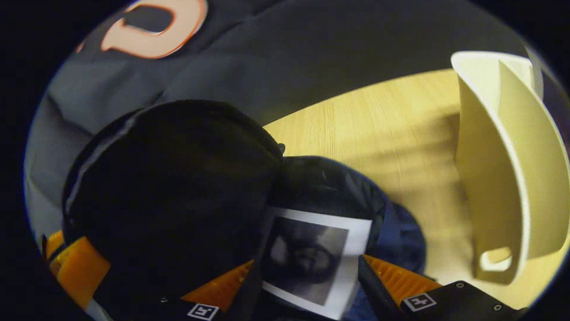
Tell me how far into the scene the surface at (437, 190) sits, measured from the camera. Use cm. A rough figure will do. 22 cm, roughly.
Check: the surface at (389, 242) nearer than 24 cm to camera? yes
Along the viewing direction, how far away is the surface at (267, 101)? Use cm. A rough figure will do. Estimated at 50 cm.
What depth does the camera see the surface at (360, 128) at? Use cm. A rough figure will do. Its depth is about 38 cm.
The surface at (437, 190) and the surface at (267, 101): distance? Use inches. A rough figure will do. ~18 in
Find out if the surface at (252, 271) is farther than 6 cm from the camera yes
